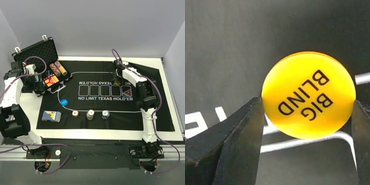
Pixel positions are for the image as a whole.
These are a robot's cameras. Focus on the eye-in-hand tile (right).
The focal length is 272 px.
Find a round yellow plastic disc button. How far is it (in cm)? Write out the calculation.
Location: (309, 94)
Edge pixels: (261, 95), (355, 95)
Span in the image = 355 - 261 = 94 px
True span ≈ 4.9 cm
Depth = focal length · true span / span in the image = 272 · 4.9 / 94 = 14.2 cm
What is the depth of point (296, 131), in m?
0.15
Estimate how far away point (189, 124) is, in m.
0.16
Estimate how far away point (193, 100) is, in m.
0.15
